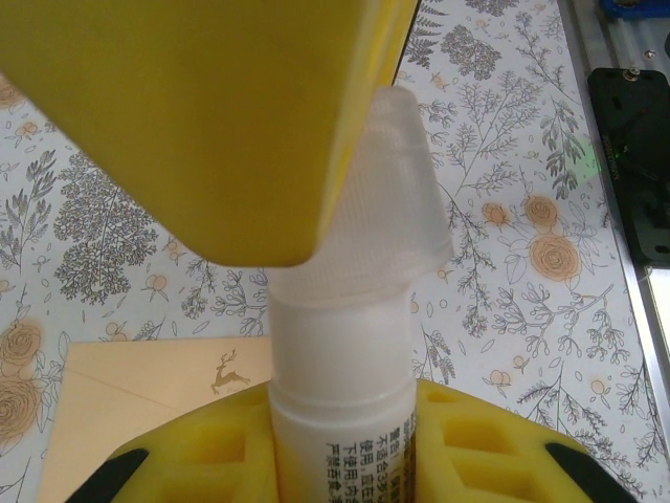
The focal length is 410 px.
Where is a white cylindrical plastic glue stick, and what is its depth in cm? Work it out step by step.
Position in the image: (342, 387)
Opposite edges: (269, 283), (408, 305)
Size in the image = sqrt((408 - 269)**2 + (305 - 283)**2) = 141 px
Actual size ~ 2.1 cm
Depth = focal length * actual size / size in the image = 410 * 2.1 / 141 = 6.1 cm
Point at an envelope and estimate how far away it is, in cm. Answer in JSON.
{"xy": [124, 388], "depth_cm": 26.8}
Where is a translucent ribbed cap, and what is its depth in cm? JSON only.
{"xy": [387, 236], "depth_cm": 5.6}
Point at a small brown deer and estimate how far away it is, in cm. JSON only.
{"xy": [231, 377], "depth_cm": 27.1}
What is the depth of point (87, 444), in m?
0.254
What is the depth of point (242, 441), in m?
0.071
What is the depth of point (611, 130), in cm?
35.6
